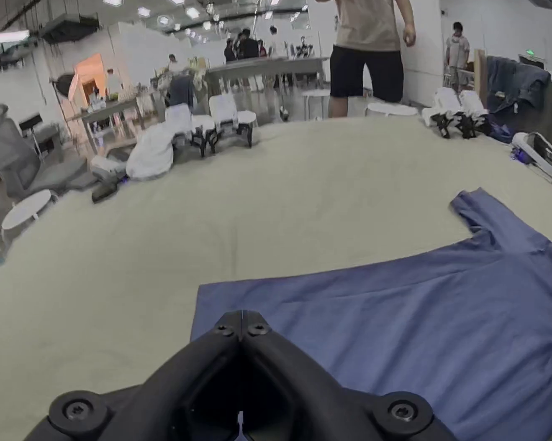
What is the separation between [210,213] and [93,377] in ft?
1.122

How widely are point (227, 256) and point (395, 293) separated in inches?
9.48

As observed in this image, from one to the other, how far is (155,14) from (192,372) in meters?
8.378

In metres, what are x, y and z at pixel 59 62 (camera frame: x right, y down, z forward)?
(-6.086, -4.602, 3.746)

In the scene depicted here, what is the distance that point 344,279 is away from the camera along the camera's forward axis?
297mm

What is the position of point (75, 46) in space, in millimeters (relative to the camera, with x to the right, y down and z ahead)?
(-5486, -5002, 3736)

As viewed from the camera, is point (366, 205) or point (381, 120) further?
point (381, 120)

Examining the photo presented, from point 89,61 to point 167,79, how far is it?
18.892ft

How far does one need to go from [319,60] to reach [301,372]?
2397mm

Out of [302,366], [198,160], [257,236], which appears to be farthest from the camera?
[198,160]

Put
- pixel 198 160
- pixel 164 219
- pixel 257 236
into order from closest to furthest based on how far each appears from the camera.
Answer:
pixel 257 236 < pixel 164 219 < pixel 198 160

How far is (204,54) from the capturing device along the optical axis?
5.642m

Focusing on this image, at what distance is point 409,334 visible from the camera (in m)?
0.223

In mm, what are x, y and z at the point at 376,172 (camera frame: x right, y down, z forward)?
(241, -111, 526)

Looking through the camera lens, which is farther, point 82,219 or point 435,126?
point 435,126

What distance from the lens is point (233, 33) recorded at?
5480 mm

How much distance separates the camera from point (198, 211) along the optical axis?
1.488 ft

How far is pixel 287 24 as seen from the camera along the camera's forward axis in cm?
528.7

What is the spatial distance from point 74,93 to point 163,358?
7.608 meters

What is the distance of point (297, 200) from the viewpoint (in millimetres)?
458

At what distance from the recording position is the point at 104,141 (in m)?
4.041

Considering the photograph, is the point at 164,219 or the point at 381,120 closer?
the point at 164,219

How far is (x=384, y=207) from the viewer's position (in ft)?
1.362
